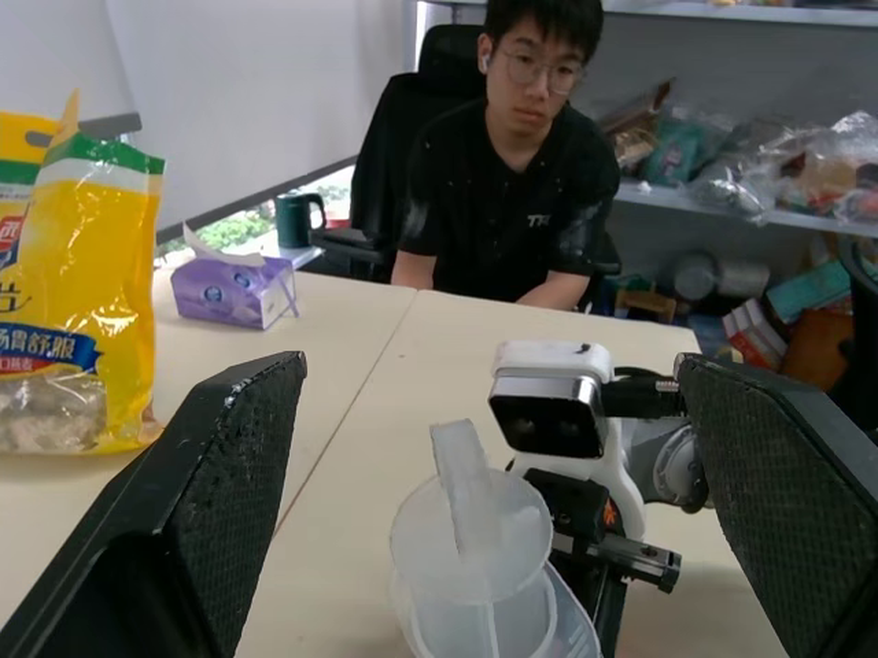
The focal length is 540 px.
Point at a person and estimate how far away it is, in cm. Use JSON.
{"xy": [530, 177], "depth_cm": 96.0}
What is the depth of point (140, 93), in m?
0.932
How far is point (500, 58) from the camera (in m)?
0.873
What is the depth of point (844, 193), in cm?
131.0
